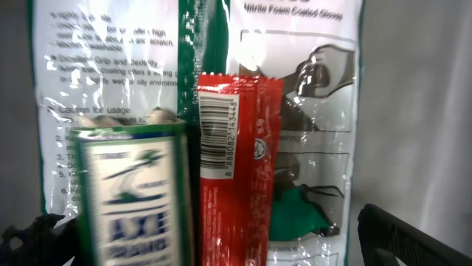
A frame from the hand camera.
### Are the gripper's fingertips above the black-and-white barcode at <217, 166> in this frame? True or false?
False

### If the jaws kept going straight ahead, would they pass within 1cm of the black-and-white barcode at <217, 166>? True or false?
False

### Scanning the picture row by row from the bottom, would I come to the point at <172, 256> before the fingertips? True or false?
True

